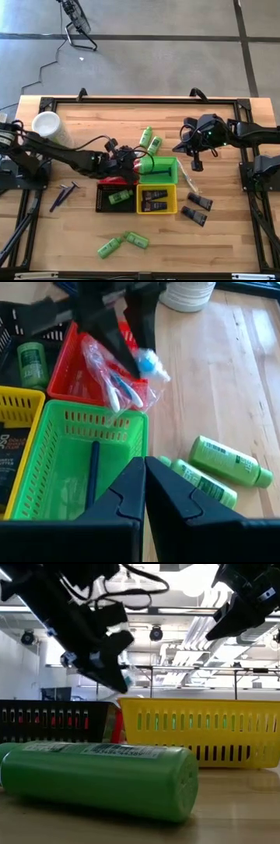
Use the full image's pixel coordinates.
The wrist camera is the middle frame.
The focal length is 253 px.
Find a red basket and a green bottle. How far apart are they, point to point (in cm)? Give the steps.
Red basket: at (73, 378), depth ~ 36.5 cm
Green bottle: at (31, 360), depth ~ 34.6 cm
Gap across the image ~ 5.9 cm
Depth gap = 36.5 - 34.6 = 1.9 cm
Total distance = sqrt(gap across the image**2 + depth gap**2) = sqrt(5.9**2 + 1.9**2) = 6.2 cm
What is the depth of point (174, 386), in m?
0.389
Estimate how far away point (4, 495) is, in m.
0.246
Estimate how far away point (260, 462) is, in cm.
33.3
